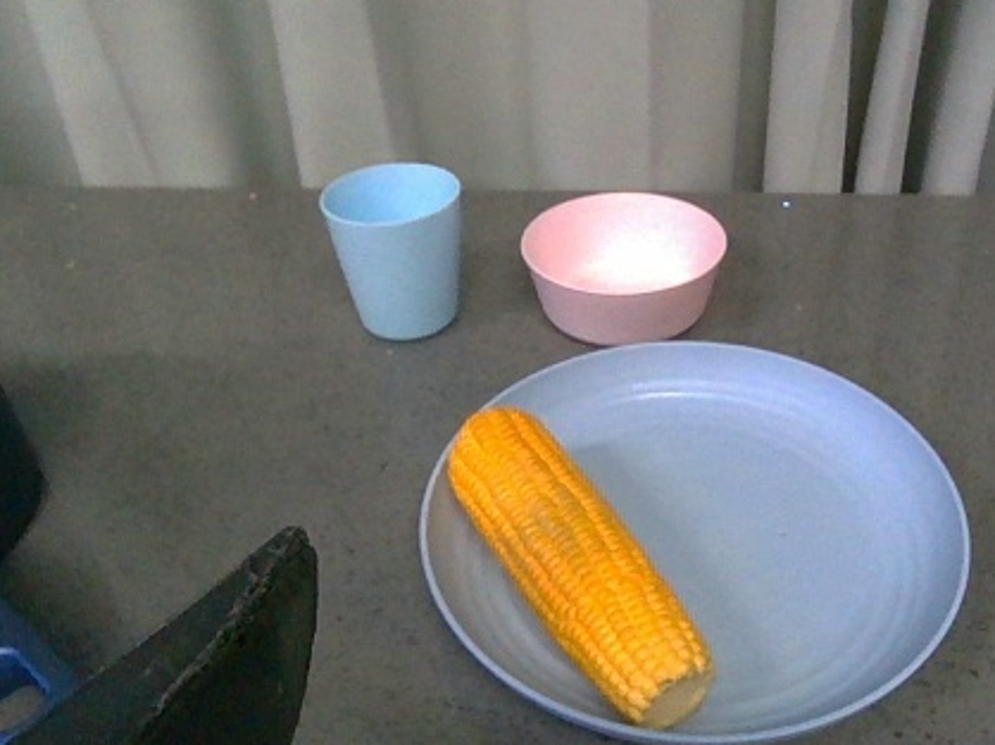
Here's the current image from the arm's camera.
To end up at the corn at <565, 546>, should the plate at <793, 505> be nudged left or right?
left

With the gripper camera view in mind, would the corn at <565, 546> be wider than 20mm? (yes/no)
yes

